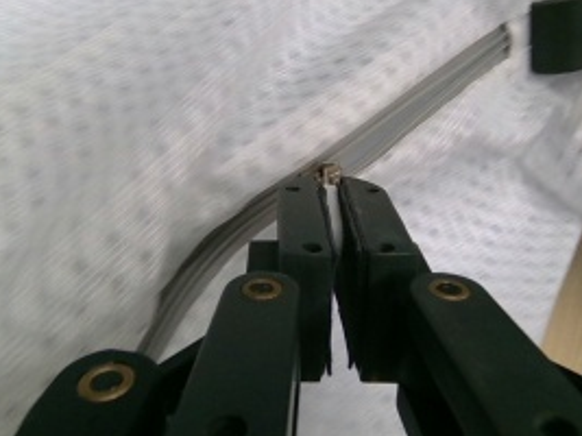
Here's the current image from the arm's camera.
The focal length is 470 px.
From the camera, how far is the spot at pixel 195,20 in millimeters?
133 millimetres
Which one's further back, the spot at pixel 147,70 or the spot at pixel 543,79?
the spot at pixel 543,79
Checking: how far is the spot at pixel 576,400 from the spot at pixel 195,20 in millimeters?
126 millimetres
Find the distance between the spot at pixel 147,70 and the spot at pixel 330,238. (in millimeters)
67 millimetres
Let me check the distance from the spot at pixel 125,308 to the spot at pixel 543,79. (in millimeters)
165 millimetres
